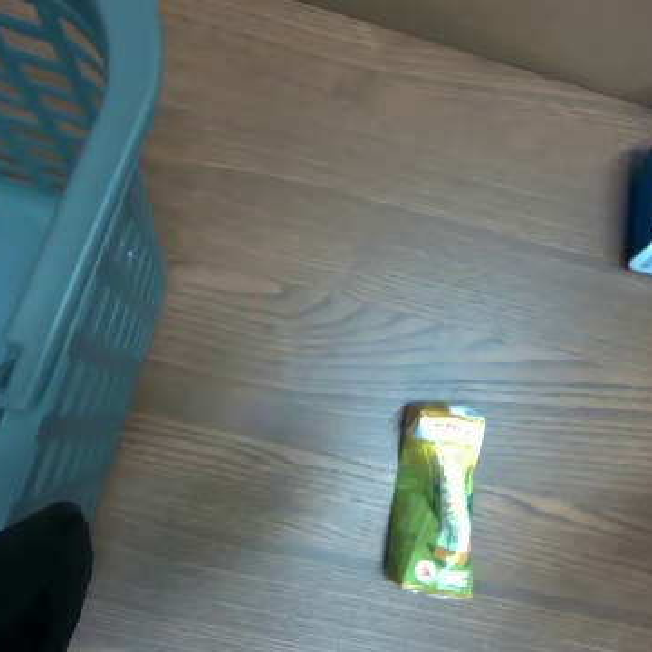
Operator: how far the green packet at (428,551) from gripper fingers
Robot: 344 mm
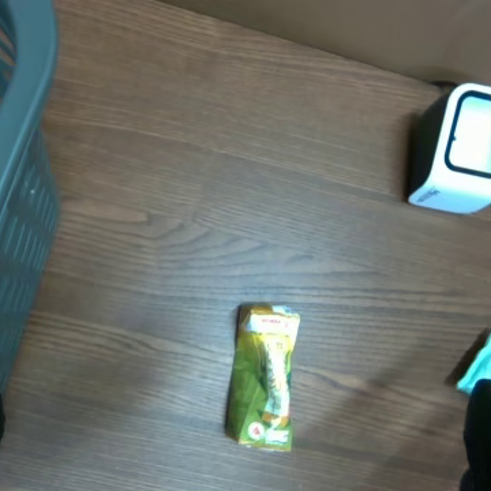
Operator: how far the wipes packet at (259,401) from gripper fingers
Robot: 344 mm
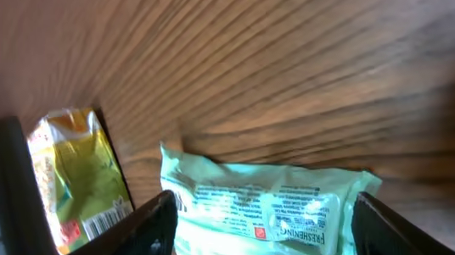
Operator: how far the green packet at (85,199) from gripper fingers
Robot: 185 mm
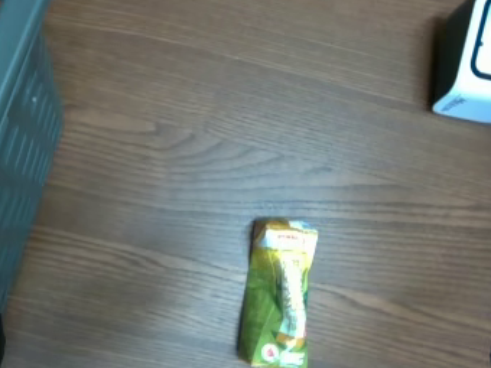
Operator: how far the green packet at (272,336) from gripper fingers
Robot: 344 mm
